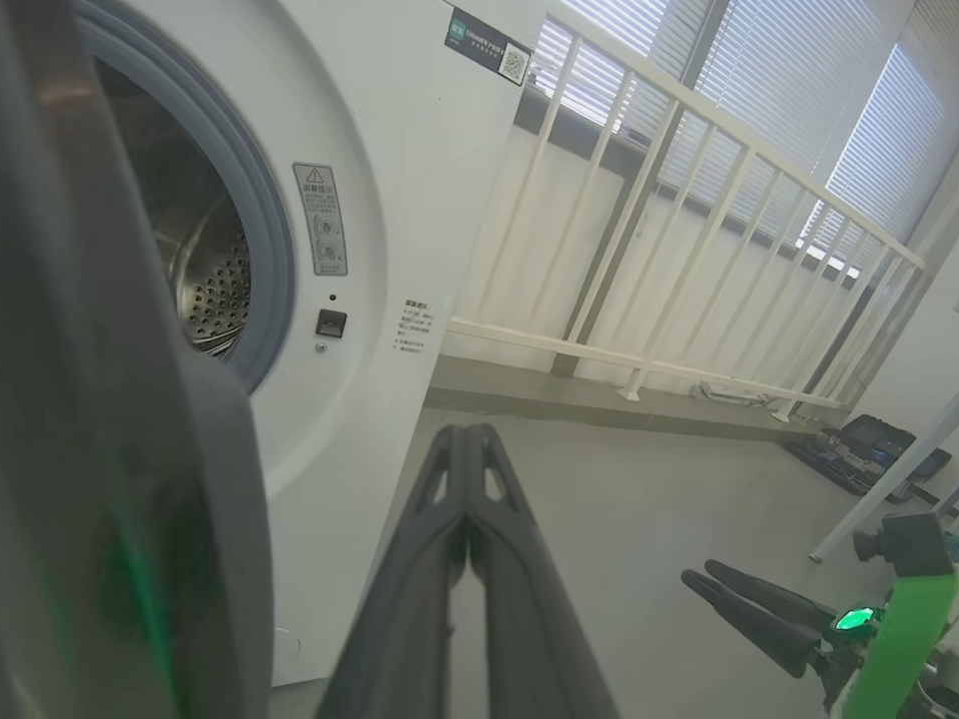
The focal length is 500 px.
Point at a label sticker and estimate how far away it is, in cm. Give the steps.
Position in the image: (314, 176)
Edge pixels: (312, 165), (334, 274)
Size in pixels = sqrt((334 - 312)^2 + (274 - 165)^2) = 111 px
True size ≈ 7.7 cm
Distance from the camera = focal length * true size / size in pixels = 500 * 7.7 / 111 = 34.7 cm
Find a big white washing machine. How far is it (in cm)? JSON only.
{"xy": [314, 123], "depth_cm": 31.3}
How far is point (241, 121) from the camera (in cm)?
29.8
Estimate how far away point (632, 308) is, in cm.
157.0
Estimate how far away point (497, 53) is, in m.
0.344
